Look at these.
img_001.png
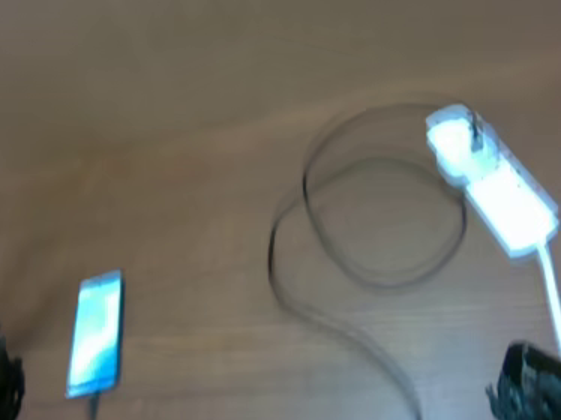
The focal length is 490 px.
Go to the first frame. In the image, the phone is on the left.
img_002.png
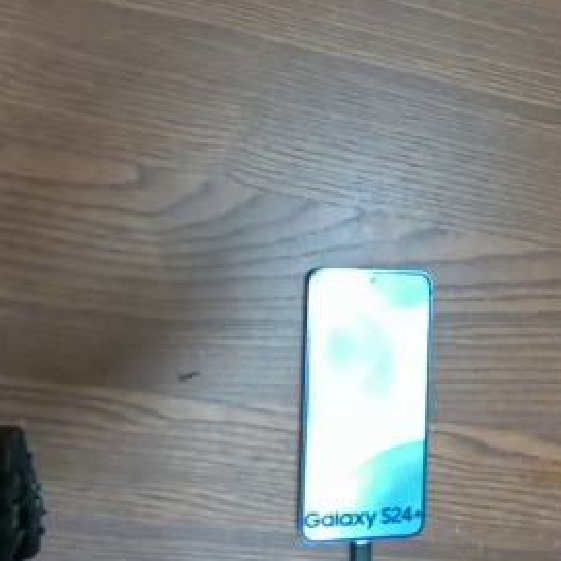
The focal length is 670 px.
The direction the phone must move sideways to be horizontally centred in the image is left.
